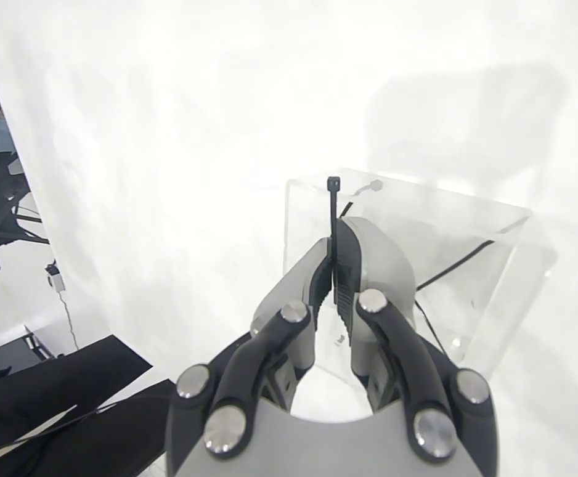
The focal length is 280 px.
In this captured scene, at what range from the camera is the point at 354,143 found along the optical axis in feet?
0.430

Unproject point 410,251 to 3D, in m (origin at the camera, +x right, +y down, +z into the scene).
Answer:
(0.062, 0.007, 0.130)

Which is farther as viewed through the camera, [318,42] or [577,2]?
[318,42]

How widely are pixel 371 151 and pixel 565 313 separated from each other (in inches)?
4.29

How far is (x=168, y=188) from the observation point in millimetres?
238

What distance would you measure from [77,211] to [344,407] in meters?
0.363

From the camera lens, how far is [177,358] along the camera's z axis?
34.2 cm

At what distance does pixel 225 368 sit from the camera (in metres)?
0.075

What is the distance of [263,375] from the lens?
0.072 m

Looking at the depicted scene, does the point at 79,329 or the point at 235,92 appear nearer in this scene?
the point at 235,92

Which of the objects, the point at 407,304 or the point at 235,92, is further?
the point at 235,92

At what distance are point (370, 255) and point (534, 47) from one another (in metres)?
0.091

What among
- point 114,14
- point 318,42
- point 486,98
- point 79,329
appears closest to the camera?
point 486,98

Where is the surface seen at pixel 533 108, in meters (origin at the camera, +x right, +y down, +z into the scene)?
(0.089, -0.047, 0.085)

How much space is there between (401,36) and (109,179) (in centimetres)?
28.4

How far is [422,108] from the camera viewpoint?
0.353 ft

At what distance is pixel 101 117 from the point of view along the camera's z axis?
262 mm

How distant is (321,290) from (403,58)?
102mm

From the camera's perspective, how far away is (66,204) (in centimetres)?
37.7

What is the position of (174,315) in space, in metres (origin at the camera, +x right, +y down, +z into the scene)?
(-0.116, 0.081, 0.311)

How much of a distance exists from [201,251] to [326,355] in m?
0.131

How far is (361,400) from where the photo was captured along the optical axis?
0.185 metres

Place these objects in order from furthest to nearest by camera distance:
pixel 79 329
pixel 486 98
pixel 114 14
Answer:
pixel 79 329
pixel 114 14
pixel 486 98
